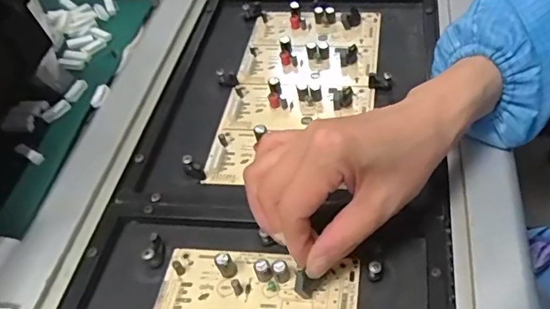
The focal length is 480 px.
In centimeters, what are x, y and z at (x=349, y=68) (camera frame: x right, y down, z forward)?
(6.9, -7.8, 43.7)

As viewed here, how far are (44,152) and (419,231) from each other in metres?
0.298

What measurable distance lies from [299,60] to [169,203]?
0.182 m

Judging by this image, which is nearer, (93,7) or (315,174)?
(315,174)

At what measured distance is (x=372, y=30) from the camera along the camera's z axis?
47.4 centimetres

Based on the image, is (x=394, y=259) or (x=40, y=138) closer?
(x=394, y=259)

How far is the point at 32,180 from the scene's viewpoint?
0.396 metres

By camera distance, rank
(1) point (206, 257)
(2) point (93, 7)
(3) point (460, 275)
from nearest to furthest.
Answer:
(3) point (460, 275) → (1) point (206, 257) → (2) point (93, 7)

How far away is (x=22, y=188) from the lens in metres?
0.392

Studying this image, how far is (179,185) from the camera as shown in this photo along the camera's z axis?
0.375 metres

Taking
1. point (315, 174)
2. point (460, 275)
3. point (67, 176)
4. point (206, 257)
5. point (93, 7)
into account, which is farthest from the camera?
point (93, 7)

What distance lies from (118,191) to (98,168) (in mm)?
36

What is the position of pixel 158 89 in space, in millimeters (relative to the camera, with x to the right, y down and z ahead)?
(-102, -58, 457)

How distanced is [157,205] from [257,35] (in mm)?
213

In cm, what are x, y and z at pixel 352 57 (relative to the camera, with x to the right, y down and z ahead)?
(7.2, -8.8, 43.8)

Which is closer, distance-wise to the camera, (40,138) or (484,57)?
(484,57)

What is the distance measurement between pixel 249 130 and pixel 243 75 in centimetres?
6.9

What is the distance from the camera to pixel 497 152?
1.111ft

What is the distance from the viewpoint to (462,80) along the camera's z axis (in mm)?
296

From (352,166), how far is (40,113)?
294 millimetres

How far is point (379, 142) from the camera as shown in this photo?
263 millimetres

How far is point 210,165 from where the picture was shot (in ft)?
1.268

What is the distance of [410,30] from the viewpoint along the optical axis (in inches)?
18.27
